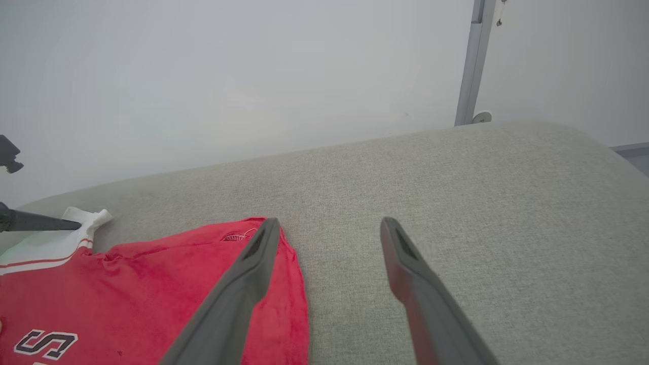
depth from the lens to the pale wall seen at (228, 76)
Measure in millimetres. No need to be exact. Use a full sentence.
The estimated depth of the pale wall seen at (228, 76) from the camera is 463mm.
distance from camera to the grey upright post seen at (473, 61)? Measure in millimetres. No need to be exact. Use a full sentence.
The z-distance from the camera to the grey upright post seen at (473, 61) is 484mm.
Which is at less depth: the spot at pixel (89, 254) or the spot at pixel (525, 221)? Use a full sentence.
Comparing how far the spot at pixel (89, 254) and the spot at pixel (525, 221) are from the camera, the nearer is the spot at pixel (525, 221).
